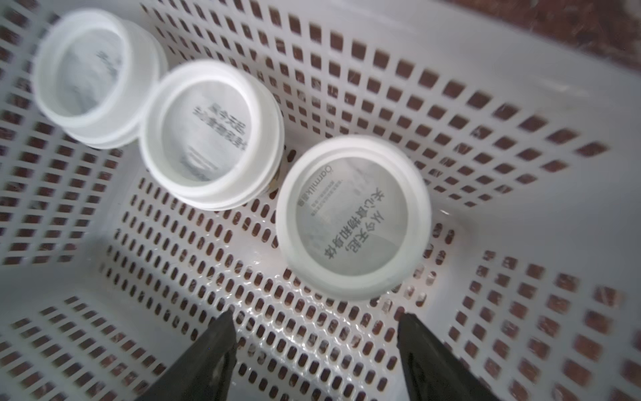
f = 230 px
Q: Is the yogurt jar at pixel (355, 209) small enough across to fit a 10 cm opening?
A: yep
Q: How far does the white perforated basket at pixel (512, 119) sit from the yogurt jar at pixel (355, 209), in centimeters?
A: about 7.1 cm
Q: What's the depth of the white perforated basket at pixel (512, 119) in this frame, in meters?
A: about 0.089 m
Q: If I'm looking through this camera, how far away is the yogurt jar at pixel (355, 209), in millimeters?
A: about 101 mm
